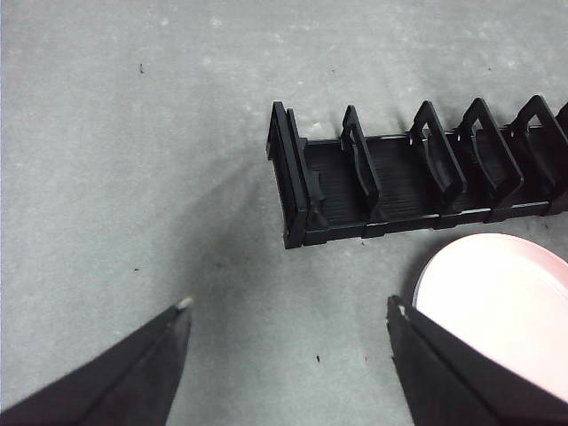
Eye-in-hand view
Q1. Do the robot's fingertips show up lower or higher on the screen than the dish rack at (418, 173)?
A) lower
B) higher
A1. A) lower

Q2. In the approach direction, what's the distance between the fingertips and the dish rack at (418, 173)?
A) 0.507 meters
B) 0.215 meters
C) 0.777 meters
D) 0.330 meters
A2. D) 0.330 meters

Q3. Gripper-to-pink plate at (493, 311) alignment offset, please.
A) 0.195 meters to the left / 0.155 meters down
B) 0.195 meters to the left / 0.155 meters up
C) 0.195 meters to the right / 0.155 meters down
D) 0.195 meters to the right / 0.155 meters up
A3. C) 0.195 meters to the right / 0.155 meters down

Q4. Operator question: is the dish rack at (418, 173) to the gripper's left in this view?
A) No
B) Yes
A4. A) No

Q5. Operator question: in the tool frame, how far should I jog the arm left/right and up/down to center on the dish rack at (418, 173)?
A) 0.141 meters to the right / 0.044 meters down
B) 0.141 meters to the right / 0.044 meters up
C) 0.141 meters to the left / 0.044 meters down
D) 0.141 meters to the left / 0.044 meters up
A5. A) 0.141 meters to the right / 0.044 meters down

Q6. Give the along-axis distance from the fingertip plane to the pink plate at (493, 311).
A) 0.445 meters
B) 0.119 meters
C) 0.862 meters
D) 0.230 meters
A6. D) 0.230 meters

